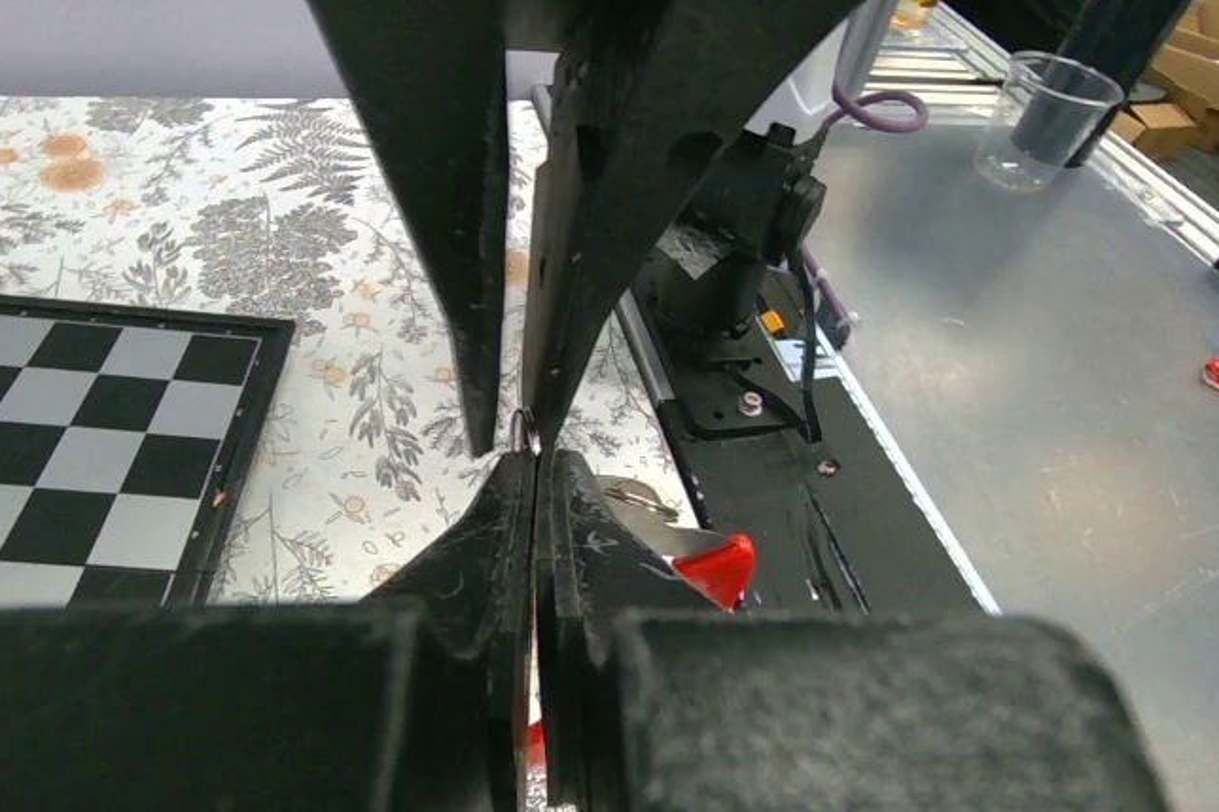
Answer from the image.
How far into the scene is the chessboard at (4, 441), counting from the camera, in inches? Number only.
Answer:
14.5
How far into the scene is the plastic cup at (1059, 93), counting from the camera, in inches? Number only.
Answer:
25.5
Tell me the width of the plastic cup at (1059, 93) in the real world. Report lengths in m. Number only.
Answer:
0.077
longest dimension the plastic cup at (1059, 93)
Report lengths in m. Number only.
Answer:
0.110
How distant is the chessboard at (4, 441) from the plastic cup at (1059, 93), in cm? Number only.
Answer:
75.5
